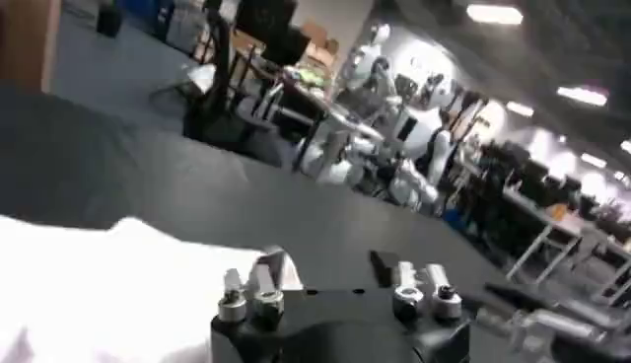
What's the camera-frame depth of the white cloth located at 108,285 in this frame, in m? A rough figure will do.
0.25 meters
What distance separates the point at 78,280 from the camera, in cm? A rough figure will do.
24 centimeters
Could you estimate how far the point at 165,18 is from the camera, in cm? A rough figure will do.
564 centimeters
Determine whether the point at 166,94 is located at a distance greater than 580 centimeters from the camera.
no
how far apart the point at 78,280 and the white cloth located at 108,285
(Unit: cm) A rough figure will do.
2 centimeters
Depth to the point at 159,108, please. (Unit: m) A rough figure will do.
3.03 meters
